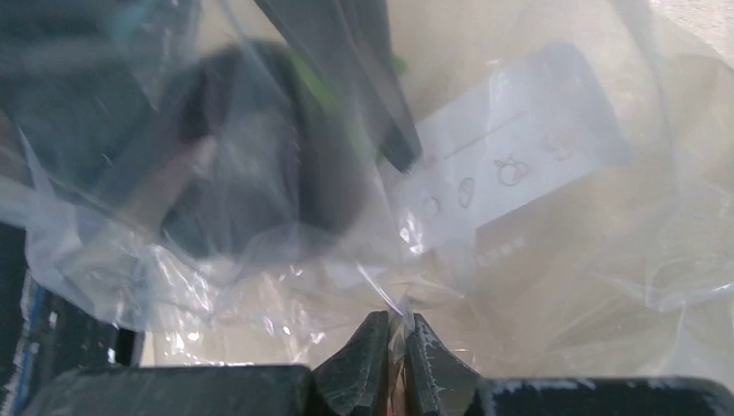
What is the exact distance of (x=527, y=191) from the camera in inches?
6.99

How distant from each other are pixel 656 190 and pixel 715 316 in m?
0.047

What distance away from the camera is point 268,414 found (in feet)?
0.107

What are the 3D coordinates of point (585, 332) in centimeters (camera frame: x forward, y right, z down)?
(17.0, 8.0, 4.6)

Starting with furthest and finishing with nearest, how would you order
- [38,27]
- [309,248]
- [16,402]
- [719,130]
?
[16,402]
[309,248]
[719,130]
[38,27]

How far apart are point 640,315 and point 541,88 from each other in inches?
3.56

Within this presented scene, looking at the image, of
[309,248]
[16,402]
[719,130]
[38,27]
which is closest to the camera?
[38,27]

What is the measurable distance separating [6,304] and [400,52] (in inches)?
10.28

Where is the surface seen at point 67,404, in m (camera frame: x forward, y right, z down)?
(0.034, -0.020, 0.013)

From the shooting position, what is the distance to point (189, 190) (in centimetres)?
15.9

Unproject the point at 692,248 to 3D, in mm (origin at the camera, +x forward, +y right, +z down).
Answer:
(158, 113, 14)

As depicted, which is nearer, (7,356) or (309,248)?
(309,248)

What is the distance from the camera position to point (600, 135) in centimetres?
17.2

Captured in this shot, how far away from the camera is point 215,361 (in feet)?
0.692

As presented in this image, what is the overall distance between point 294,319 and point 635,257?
0.133 m

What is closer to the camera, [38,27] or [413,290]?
[38,27]

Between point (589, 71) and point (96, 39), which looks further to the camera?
point (589, 71)

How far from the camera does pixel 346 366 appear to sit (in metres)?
0.095

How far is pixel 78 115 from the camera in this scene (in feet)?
0.432

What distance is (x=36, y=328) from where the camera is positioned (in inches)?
10.80

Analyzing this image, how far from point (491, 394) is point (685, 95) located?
17.2 centimetres

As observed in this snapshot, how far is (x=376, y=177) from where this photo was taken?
0.617 ft
